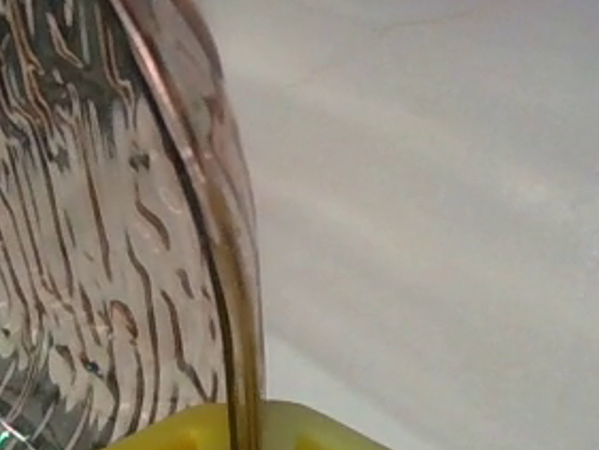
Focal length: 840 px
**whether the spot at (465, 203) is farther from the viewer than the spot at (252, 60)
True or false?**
False.

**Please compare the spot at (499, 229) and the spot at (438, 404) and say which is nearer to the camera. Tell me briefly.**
The spot at (499, 229) is nearer the lens.

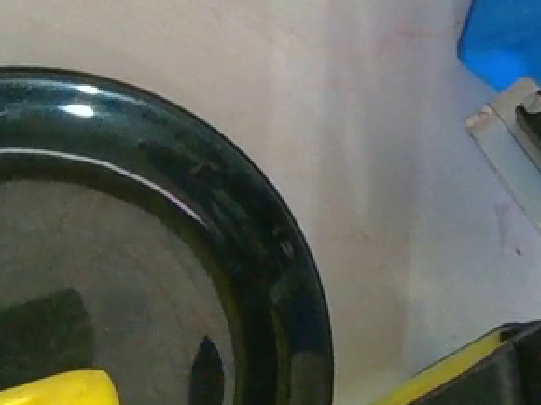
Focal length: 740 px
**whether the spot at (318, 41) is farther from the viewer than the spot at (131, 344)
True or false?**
True.

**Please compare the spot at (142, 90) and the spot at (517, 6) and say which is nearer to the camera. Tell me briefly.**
The spot at (142, 90) is nearer the lens.

